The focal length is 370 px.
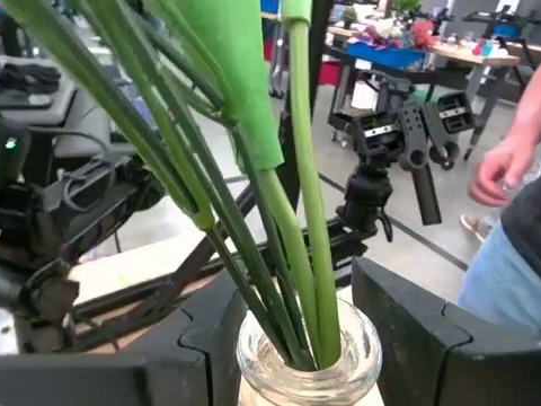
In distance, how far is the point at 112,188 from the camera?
49.4 centimetres

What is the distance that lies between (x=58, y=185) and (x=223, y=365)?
42.2cm

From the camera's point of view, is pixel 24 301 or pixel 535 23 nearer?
pixel 24 301

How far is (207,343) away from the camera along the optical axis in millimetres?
60

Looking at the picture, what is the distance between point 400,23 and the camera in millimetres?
3207

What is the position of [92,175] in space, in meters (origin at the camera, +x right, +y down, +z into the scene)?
(-0.227, -0.035, 0.459)

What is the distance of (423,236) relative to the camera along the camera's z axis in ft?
7.651

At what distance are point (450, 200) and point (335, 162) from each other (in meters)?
0.919

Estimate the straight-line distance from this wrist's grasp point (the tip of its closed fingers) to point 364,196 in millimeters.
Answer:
670

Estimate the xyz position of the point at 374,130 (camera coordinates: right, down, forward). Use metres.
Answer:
(0.176, -0.123, 0.625)

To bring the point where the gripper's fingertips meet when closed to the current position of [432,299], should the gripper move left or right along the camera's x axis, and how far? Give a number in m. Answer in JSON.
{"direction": "right", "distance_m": 0.026}

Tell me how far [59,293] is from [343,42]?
138.71 inches

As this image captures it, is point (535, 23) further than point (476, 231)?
Yes

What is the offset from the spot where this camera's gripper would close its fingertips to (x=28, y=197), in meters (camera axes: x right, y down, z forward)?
(-0.248, -0.025, 0.244)

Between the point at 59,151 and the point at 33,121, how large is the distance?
0.291 ft

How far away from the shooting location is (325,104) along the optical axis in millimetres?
4133

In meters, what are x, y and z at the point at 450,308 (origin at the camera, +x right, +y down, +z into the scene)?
(0.035, 0.020, 0.071)

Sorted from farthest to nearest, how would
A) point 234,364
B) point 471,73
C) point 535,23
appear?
point 535,23 → point 471,73 → point 234,364

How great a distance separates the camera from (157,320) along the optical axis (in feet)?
1.730

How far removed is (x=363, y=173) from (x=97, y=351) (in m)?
0.562

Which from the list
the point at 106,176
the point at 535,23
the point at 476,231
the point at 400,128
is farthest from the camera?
the point at 535,23

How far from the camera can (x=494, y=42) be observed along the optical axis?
10.698 feet

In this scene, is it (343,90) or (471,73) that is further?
(343,90)

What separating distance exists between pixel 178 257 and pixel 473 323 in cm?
62.9

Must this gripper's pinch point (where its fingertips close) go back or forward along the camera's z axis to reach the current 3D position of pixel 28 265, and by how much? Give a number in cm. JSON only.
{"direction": "forward", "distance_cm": 26.9}

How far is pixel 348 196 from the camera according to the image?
2.573ft

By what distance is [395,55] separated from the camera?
3.123 m
